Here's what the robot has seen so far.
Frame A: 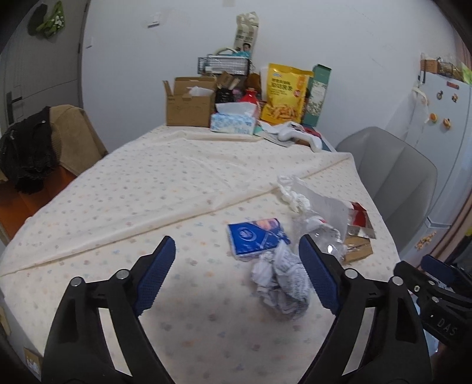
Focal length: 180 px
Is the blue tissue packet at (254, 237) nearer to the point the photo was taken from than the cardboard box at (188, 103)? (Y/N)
Y
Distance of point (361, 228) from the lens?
20.4 cm
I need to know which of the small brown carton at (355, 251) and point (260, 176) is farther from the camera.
point (260, 176)
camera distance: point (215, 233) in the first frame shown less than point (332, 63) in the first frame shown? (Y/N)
Y
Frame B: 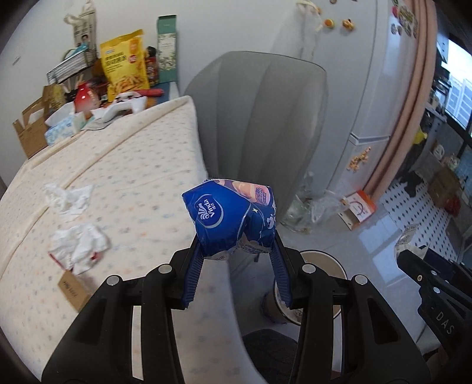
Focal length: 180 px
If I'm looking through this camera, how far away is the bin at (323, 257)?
51.0 cm
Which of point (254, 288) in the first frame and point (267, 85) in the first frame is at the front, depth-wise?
point (254, 288) in the first frame
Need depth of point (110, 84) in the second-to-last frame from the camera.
97.9 cm
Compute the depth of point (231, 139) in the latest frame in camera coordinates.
58.3 cm
